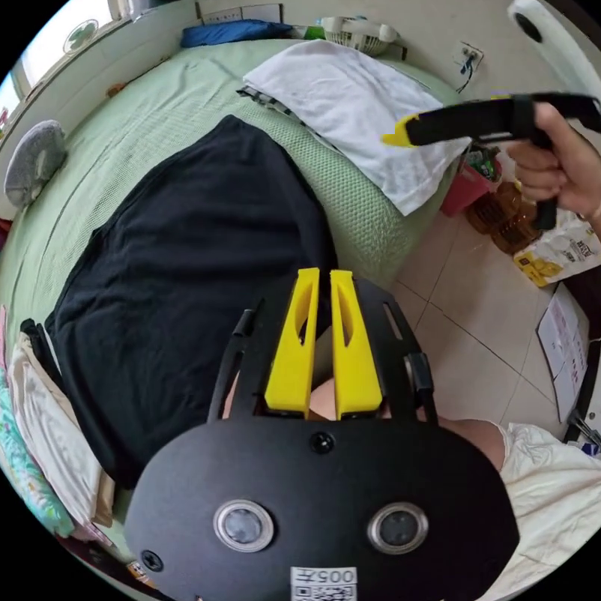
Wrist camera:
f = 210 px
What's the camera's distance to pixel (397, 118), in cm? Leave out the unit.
26.2
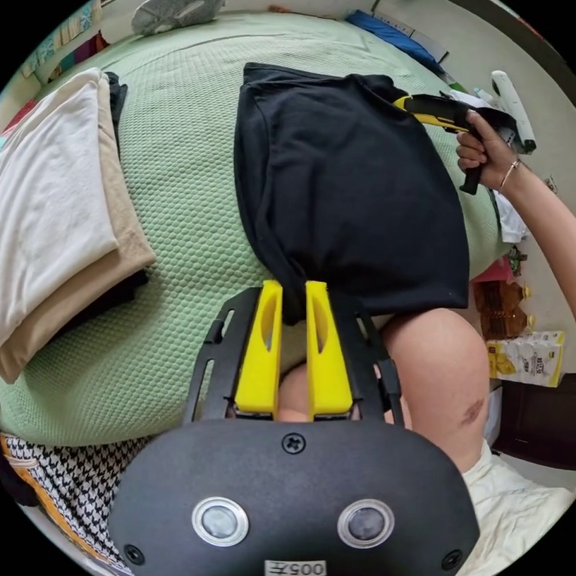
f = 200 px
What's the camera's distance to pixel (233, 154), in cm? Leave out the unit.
21.4
